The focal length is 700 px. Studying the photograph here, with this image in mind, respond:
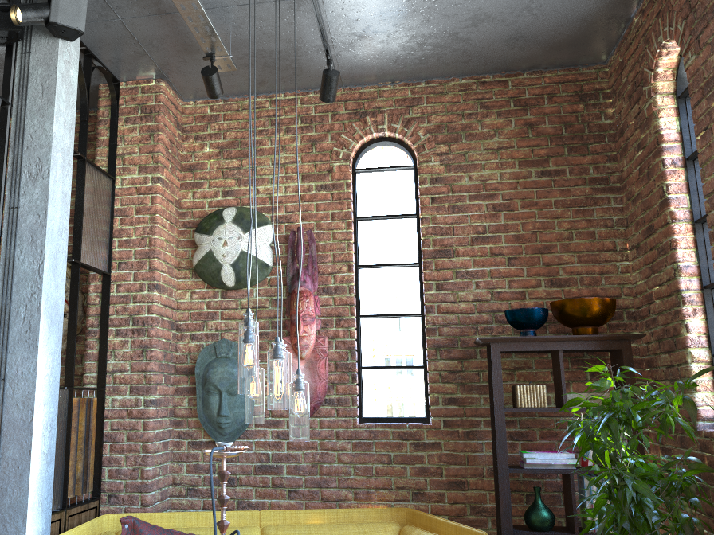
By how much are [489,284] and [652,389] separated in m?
1.40

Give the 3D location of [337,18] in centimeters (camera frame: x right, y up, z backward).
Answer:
(-11, 132, -368)

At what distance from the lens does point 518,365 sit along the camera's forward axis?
4112 millimetres

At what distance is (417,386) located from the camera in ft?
14.0

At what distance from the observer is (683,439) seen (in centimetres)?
350

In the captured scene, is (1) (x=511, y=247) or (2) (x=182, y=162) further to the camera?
(2) (x=182, y=162)

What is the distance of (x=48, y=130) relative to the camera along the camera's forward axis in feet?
9.73

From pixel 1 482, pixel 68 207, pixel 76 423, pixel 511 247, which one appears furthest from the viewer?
pixel 511 247

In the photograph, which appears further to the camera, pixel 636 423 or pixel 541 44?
pixel 541 44

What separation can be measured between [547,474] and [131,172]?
9.64 feet

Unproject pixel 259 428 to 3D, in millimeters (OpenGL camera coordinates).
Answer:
(-580, -960, -4176)

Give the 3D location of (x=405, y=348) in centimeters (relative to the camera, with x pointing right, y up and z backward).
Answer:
(29, -49, -431)

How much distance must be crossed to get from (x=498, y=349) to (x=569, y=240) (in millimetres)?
861

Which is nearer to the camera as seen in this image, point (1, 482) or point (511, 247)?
point (1, 482)

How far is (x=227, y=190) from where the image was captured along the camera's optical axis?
14.6 ft

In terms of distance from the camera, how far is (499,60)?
168 inches

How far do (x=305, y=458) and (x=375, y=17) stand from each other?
249 centimetres

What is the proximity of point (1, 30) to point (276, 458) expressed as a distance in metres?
2.71

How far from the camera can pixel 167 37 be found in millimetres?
3752

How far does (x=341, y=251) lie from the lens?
4.31 meters

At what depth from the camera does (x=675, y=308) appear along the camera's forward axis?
11.6ft

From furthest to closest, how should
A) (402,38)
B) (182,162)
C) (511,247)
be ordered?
1. (182,162)
2. (511,247)
3. (402,38)

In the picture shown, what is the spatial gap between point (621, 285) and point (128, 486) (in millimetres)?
2975
